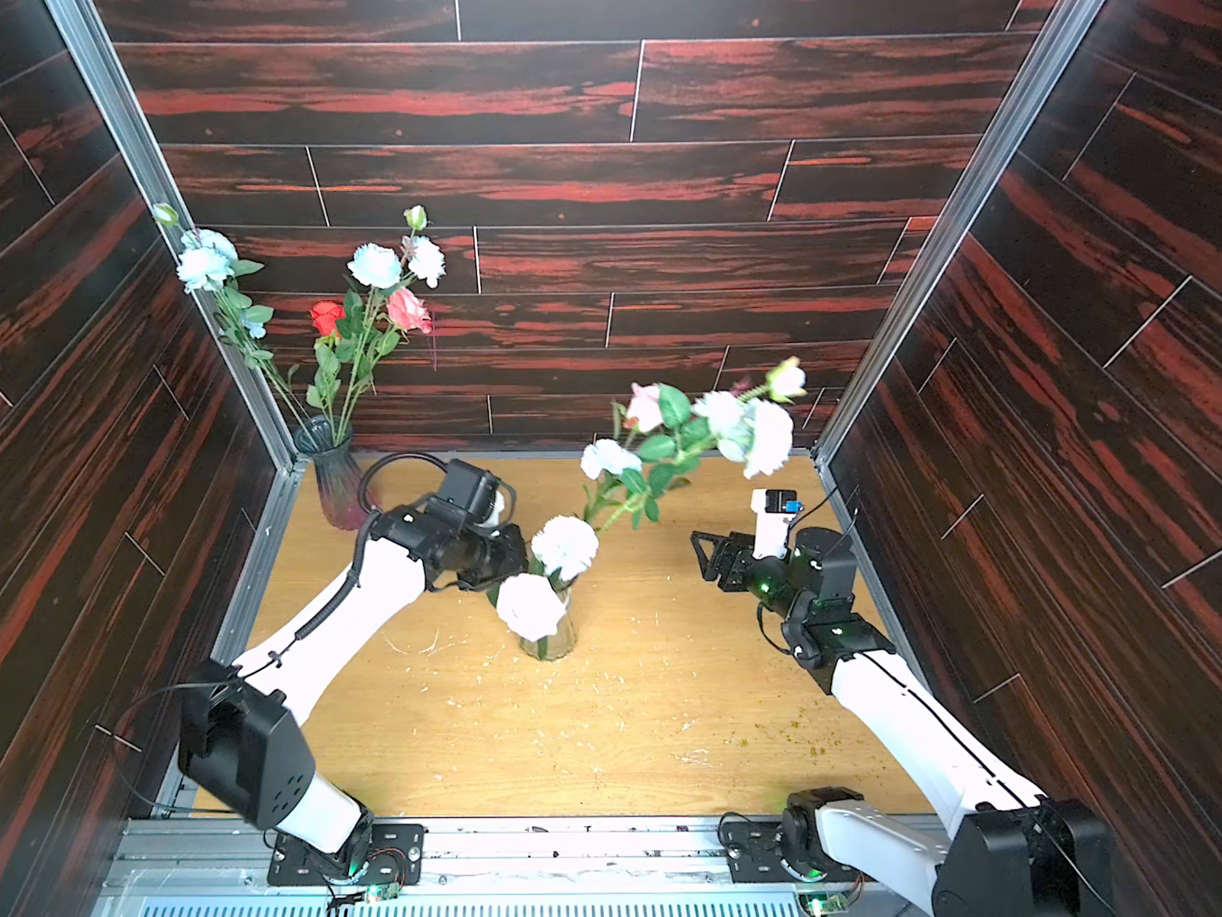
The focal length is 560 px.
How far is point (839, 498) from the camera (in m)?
1.212
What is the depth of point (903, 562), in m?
1.002
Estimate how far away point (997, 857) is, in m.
0.391
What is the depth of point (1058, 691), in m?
0.704
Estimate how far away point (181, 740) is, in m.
0.450
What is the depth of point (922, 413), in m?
0.945
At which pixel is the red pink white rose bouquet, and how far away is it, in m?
(382, 303), 0.859 m
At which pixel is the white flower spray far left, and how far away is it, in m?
(207, 260), 0.807 m
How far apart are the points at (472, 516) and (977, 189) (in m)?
0.879
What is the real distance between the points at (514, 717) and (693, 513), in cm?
53.9
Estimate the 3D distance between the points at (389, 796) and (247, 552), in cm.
57.7
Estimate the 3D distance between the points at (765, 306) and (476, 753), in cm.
87.9
